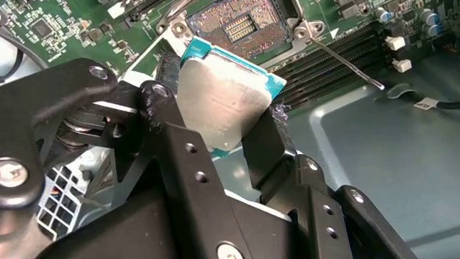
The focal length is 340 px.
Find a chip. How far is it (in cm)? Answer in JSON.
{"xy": [224, 95], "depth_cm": 13.7}
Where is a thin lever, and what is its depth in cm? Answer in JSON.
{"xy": [353, 68], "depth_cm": 24.9}
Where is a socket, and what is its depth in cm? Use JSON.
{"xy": [241, 19], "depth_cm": 22.9}
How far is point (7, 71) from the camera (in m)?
0.27
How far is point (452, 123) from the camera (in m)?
0.20
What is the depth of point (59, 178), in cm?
30.7
